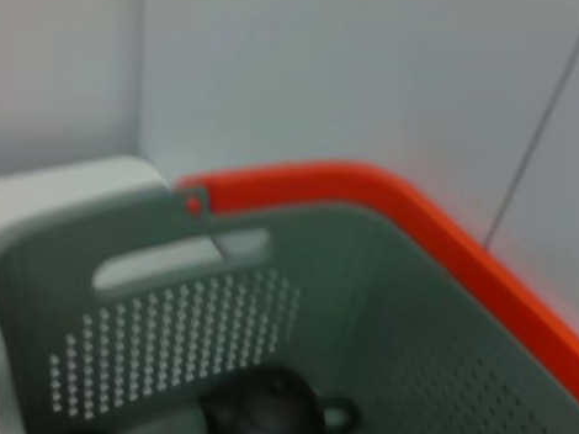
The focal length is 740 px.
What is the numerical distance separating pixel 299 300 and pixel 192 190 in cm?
12.9

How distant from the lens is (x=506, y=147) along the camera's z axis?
395mm

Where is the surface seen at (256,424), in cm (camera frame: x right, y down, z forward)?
(-2.0, 13.0, 46.2)

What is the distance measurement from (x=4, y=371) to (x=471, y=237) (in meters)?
0.257

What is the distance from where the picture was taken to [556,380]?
0.376 m

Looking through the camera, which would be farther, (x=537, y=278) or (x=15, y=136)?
(x=15, y=136)

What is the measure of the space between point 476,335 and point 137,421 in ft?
0.749

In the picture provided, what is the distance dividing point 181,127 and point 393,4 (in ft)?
1.003

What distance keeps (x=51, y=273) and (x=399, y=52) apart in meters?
0.233

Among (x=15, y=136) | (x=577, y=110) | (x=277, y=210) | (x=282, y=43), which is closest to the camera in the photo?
(x=577, y=110)

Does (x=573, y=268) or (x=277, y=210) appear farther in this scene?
(x=277, y=210)

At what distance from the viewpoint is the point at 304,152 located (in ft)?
1.775

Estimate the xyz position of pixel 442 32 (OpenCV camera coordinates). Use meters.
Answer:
(0.084, -0.101, 0.416)

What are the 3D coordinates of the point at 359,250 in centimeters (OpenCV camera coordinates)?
(4.4, 2.1, 47.0)

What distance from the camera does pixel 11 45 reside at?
66.2 centimetres

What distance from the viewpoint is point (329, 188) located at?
447 millimetres

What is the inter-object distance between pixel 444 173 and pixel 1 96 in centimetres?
44.1

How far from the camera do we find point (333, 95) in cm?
50.3

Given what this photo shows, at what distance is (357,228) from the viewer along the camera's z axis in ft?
1.510

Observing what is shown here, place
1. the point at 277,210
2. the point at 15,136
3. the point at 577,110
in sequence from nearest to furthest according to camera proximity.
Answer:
the point at 577,110, the point at 277,210, the point at 15,136

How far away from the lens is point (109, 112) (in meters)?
0.743

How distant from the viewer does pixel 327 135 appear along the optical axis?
51.7cm
